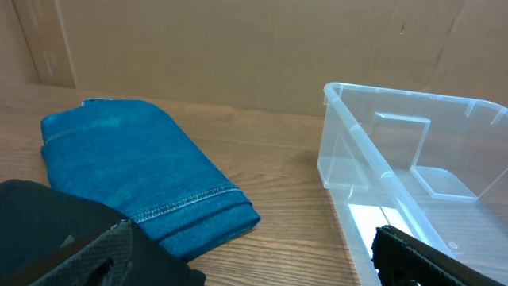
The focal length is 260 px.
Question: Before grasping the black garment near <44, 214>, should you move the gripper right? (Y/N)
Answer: N

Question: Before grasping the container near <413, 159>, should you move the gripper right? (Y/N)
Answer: Y

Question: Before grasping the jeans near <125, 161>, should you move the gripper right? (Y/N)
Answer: N

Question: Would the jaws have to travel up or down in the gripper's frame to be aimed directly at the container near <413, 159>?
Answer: down

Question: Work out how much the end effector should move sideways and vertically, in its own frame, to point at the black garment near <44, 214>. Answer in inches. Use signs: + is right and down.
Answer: (-6.8, 2.8)

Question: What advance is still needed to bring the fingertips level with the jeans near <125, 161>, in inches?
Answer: 7.8

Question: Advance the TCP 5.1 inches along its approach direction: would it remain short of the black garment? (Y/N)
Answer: N

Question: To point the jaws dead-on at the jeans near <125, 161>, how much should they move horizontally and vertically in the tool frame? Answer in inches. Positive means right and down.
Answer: (-6.1, 3.3)

